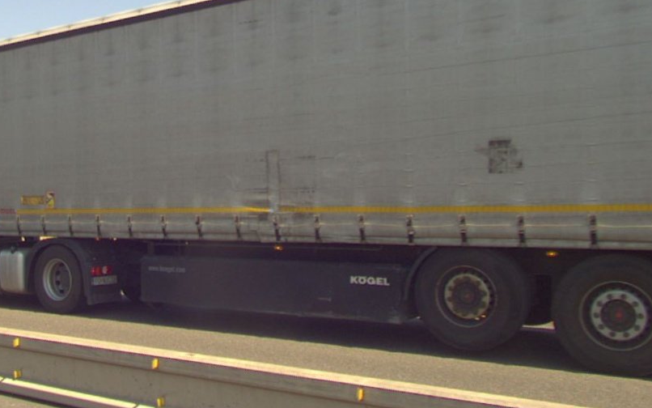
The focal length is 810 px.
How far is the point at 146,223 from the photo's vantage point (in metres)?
10.1

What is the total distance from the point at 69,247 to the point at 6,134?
2445 mm

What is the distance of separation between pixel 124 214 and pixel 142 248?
558mm

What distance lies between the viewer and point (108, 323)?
33.7ft

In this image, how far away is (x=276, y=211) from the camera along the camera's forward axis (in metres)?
9.19

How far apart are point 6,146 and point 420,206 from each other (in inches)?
250

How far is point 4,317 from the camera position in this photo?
1068 cm

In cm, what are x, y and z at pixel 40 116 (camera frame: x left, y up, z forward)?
(401, 123, 1096)

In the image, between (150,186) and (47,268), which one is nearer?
(150,186)

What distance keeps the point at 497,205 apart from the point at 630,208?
1.08m

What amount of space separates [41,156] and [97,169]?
1092 mm

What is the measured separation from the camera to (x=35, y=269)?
437 inches

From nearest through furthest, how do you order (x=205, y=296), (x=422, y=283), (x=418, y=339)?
(x=422, y=283) → (x=418, y=339) → (x=205, y=296)

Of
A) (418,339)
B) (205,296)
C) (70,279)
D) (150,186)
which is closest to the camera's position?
(418,339)

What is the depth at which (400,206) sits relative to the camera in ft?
28.0

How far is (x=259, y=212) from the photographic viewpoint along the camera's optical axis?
9.32 metres

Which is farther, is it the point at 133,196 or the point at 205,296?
the point at 205,296

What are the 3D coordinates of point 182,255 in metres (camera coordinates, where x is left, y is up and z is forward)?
(1.92, -0.67, 10.78)

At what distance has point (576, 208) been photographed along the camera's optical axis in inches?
306

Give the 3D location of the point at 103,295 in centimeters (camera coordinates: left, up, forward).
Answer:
(306, -125, 1092)

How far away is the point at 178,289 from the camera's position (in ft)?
35.5

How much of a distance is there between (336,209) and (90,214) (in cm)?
370
